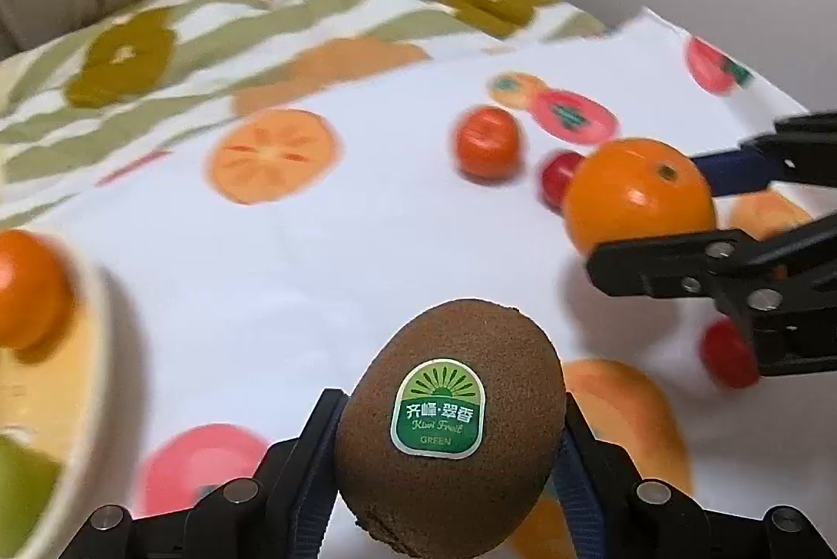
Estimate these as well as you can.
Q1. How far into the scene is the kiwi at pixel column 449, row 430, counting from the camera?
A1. 8.6cm

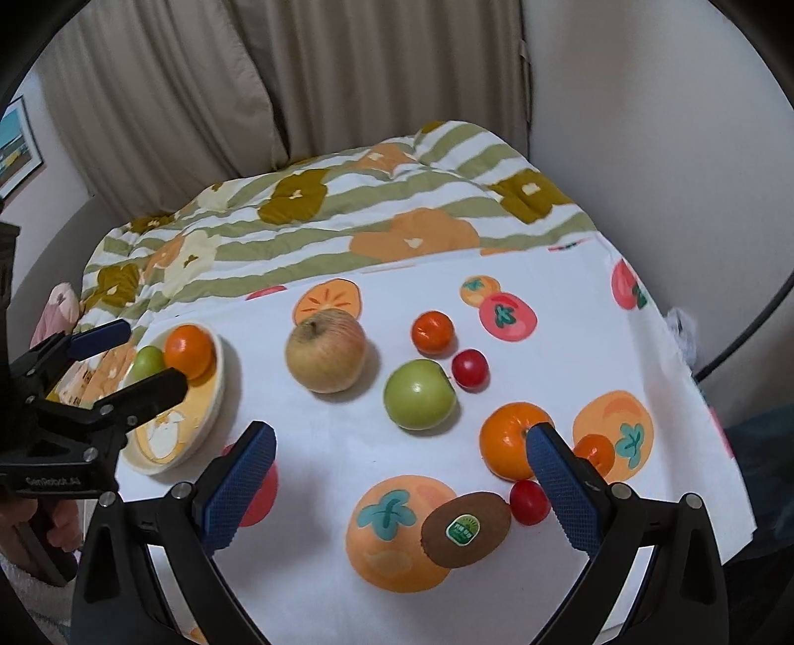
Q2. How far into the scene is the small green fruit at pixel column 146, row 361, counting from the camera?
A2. 27.2cm

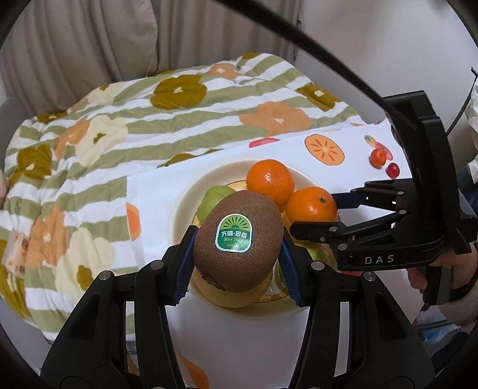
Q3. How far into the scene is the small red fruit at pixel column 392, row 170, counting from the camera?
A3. 28.5cm

